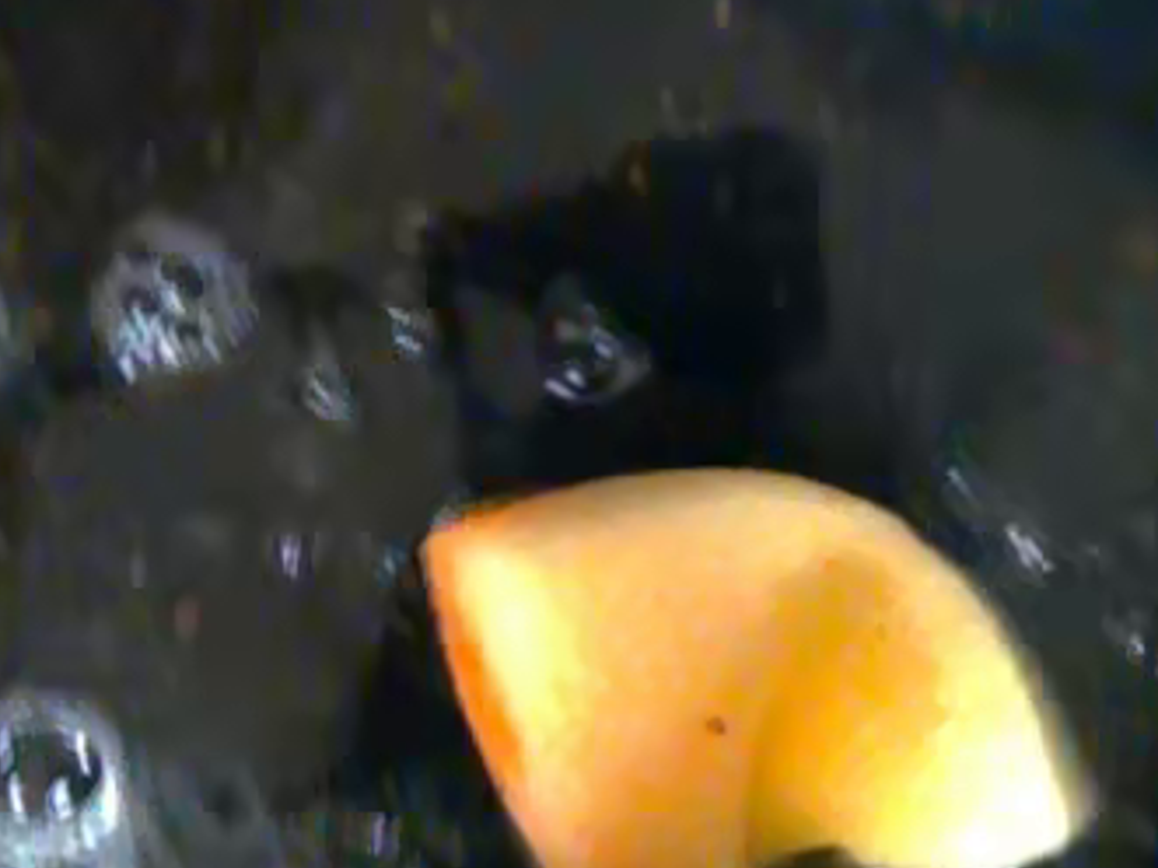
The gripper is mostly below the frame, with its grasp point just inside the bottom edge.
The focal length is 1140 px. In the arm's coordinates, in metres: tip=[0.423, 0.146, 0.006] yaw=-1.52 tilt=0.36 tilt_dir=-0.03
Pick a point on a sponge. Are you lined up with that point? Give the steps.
Sponge: at (743, 694)
Where the gripper would land: (700, 837)
Error right in the picture: about 0.003 m
Error up in the picture: about 0.016 m
Picture right, in the arm's axes = (cos(yaw), sin(yaw)) = (cos(-1.52), sin(-1.52)) = (0.051, -0.999)
Picture up, in the arm's axes = (-sin(yaw), cos(yaw)) = (0.999, 0.051)
Move = error right * picture right + error up * picture up = 0.003 * (0.051, -0.999) + 0.016 * (0.999, 0.051) = (0.016, -0.002) m
Goal = tip + move = (0.423, 0.146) + (0.016, -0.002) = (0.439, 0.144) m
Length of the move = sqrt(0.016^2 + (-0.002)^2) = 0.016 m
Lined up (within 0.02 m)? 0.016 < 0.02, so yes
